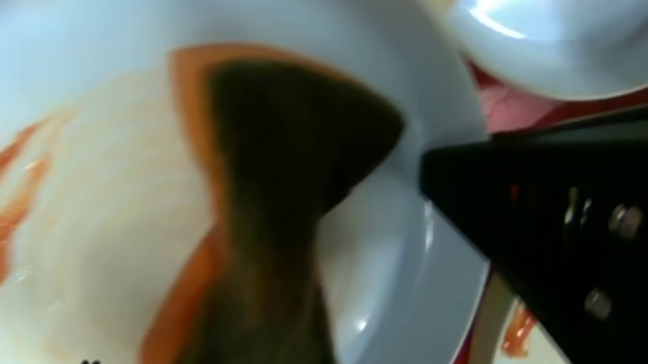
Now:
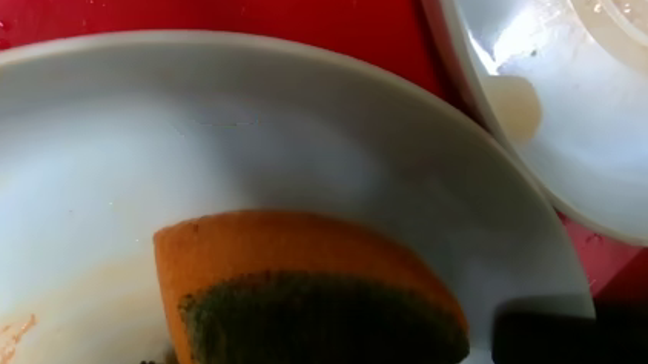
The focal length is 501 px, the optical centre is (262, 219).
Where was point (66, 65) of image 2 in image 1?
out of view
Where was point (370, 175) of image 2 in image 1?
[327, 16]
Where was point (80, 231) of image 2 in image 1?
[108, 39]
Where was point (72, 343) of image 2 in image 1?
[99, 132]
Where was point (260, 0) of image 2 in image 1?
out of view
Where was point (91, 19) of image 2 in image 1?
out of view
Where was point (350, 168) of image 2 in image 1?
[312, 8]
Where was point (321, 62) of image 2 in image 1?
out of view
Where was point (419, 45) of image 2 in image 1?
out of view
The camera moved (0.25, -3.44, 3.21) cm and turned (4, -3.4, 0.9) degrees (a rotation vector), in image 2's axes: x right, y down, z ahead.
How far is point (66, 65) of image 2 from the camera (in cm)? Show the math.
Same point in image 1: out of view, so can't triangulate
Estimated depth: about 7.1 cm
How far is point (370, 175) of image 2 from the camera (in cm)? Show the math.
Same point in image 1: (327, 16)
Lens distortion: small
Corrected for the turn = (327, 16) rotated by (-4, 3.4, -0.9) degrees = (353, 53)
Shift in y = 53 - 175 = -122 px
Pixels from centre = 53 - 219 = -166 px
Depth = (focal length * move down - pixels from centre * move ahead) / shift = (501 * (-3.44) - (-166) * 3.21) / (-122) = (-1723.44 - (-532.86)) / (-122) = -1190.58 / (-122) = 9.8 cm
